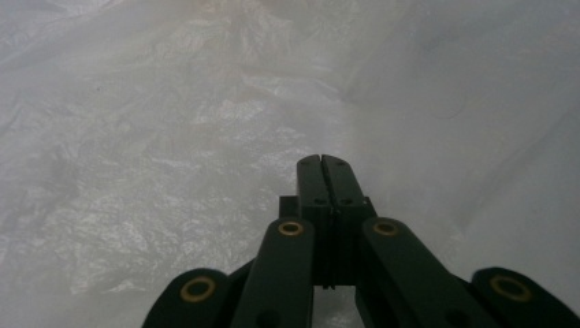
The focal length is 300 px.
Input: Relative to the camera, is the point at 4,156 farther off than the point at 15,258?
A: Yes
B: No
Output: A
Input: What's the camera depth reading for the point at 64,309?
A: 5.1 centimetres
B: 2.7 centimetres
C: 9.6 centimetres
Output: C
Input: Would you say the point at 2,224 sits under 7.6 centimetres away from the camera?
A: Yes
B: No
Output: B
Input: What is the depth value of the point at 142,298?
A: 9.0 centimetres
B: 13.3 centimetres
Output: A
Input: How distant is the point at 64,309 from the point at 15,258 (centimeters)?
Output: 2.9 centimetres
Input: How far back from the lens is the point at 2,120?
A: 13.6 centimetres
B: 25.6 centimetres
Output: A
Input: What distance is the point at 47,299 from the camera at?
A: 4.5 centimetres
B: 9.7 centimetres
Output: B
